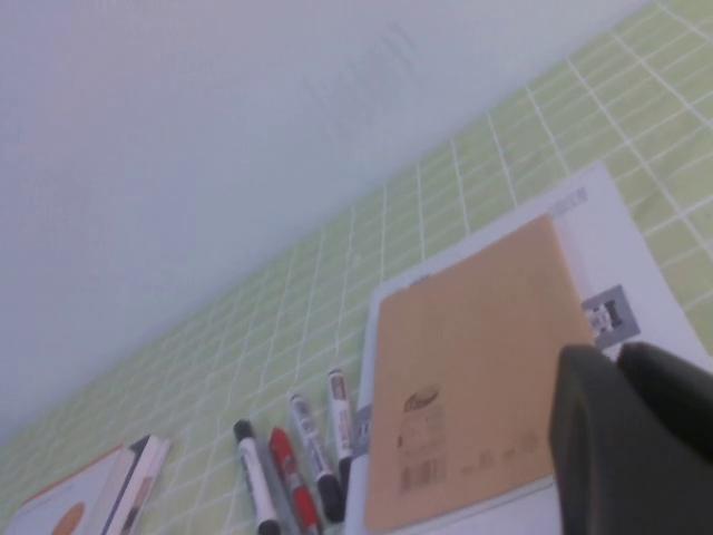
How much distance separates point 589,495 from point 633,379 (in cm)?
1.8

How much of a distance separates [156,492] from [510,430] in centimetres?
38.6

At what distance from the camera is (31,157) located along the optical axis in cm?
81.5

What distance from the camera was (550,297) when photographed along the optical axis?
1.310ft

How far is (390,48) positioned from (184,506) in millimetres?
494

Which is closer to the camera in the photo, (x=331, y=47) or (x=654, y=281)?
(x=654, y=281)

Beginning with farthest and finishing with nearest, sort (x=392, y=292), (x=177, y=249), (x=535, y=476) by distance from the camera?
(x=177, y=249)
(x=392, y=292)
(x=535, y=476)

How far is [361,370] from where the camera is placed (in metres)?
0.53

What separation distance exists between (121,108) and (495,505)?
24.85 inches

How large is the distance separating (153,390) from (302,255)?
237mm

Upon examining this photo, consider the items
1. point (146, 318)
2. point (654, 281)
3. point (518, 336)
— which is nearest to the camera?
point (654, 281)

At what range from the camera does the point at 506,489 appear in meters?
0.32

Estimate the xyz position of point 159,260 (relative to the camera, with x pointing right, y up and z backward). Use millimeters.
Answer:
(-249, 20, -895)

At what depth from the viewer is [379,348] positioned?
18.82 inches

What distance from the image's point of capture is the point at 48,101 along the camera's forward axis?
2.536 feet

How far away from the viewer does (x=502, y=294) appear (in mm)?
431

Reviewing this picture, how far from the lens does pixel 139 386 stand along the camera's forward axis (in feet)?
2.76

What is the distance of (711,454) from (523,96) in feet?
2.20

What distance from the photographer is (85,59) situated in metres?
0.74

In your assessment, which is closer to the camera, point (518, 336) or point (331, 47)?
point (518, 336)

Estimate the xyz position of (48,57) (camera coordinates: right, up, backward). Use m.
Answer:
(-0.327, 0.239, -0.743)

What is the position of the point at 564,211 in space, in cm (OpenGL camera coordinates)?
(15.0, 4.4, -46.7)

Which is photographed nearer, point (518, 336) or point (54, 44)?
point (518, 336)
